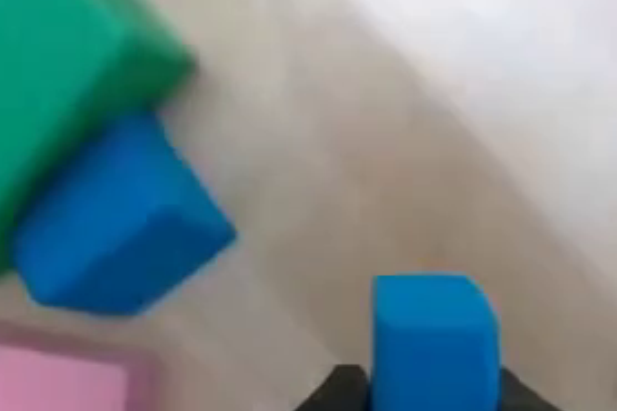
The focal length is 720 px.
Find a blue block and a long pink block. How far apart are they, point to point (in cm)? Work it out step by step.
Blue block: at (125, 225), depth ≈ 12.0 cm
Long pink block: at (16, 398), depth ≈ 13.7 cm
Offset across the image ≈ 4.2 cm
Depth offset = 13.7 − 12.0 = 1.7 cm
Total distance = √(offset across the image² + depth offset²) = √(4.2² + 1.7²) = 4.5 cm
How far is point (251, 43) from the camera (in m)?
0.135
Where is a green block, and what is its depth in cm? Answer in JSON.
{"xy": [36, 52], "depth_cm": 11.0}
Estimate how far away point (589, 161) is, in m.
0.131
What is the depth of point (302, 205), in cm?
13.9
